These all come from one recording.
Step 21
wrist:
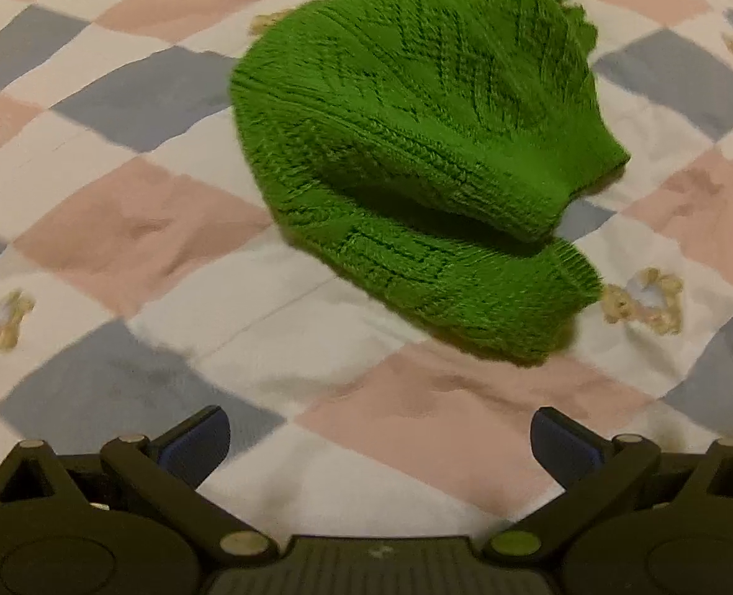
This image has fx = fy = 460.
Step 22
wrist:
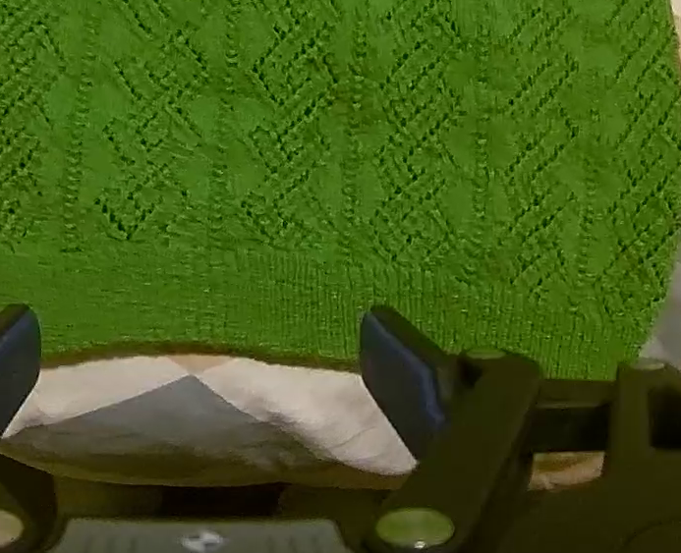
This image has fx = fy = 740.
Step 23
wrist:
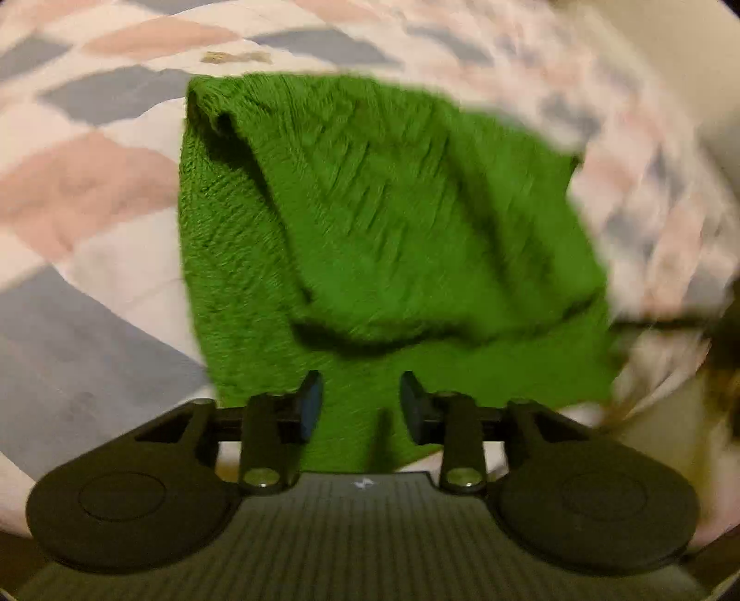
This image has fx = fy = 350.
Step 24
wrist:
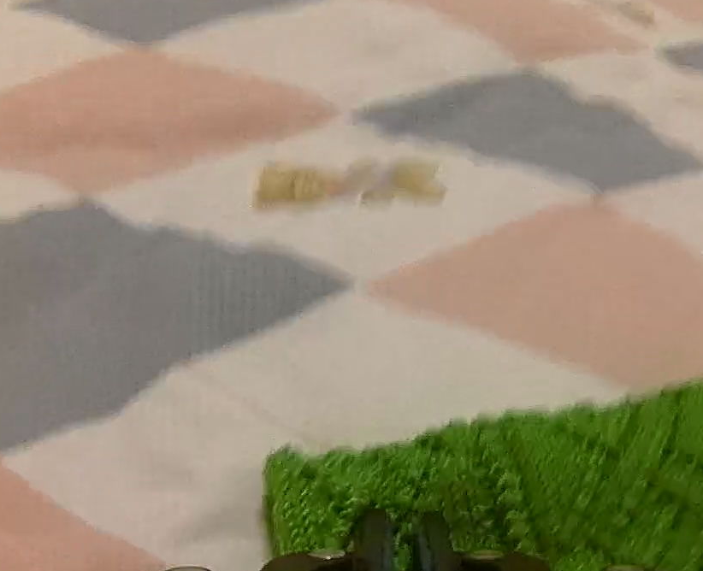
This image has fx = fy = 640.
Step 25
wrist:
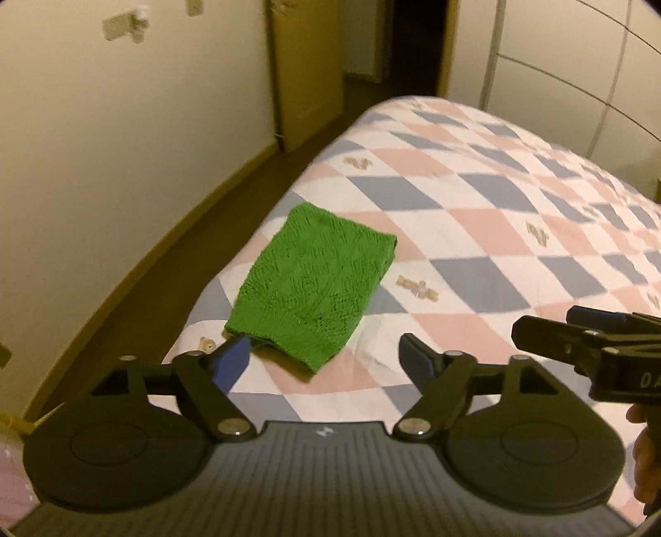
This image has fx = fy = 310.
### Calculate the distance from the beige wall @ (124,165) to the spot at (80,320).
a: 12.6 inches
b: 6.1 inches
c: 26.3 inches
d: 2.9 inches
c: 26.3 inches

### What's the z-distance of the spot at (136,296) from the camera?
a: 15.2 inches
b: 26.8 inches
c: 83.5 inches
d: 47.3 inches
d: 47.3 inches

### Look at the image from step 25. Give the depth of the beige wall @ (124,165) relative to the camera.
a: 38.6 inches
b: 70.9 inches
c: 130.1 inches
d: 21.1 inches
a: 38.6 inches

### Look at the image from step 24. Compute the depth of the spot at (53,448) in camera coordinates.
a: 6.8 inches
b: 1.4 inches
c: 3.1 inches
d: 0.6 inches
a: 6.8 inches

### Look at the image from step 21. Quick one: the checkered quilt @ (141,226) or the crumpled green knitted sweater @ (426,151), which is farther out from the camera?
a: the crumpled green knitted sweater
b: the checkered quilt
b: the checkered quilt

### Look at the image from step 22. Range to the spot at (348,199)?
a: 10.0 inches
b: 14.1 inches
b: 14.1 inches

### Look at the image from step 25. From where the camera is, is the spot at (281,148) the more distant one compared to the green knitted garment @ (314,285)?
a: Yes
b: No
a: Yes

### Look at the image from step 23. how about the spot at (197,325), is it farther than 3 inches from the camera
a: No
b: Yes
b: Yes

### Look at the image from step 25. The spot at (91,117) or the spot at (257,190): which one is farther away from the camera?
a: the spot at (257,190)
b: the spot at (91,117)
a: the spot at (257,190)

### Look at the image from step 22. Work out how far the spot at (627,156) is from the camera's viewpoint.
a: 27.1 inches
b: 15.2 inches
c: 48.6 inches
b: 15.2 inches

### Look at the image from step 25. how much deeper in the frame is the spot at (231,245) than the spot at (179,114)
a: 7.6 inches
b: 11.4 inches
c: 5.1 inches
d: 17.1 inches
b: 11.4 inches

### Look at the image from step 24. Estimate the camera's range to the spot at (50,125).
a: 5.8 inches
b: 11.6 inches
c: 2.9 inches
b: 11.6 inches

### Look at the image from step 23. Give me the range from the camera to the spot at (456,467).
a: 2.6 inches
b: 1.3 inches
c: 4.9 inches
a: 2.6 inches

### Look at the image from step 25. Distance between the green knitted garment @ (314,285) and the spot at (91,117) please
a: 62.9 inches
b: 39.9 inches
b: 39.9 inches

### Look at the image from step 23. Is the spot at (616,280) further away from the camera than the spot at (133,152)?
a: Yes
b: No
a: Yes

